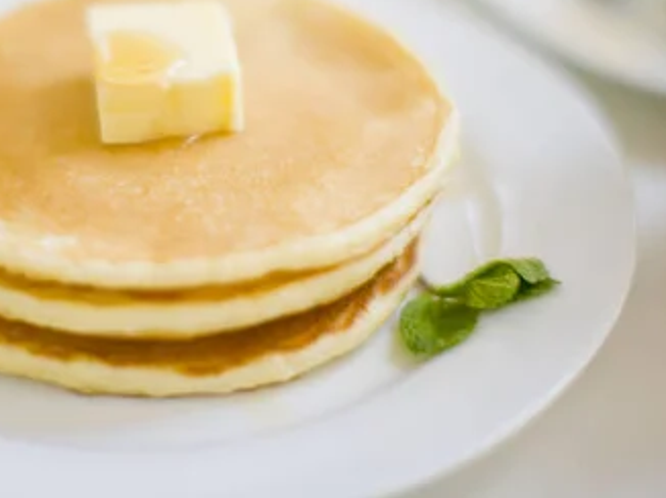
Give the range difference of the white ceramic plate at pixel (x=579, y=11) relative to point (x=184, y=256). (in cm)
~12.2 cm.
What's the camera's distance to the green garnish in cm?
~43.5 cm.
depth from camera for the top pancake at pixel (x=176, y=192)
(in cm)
~43.5 cm.
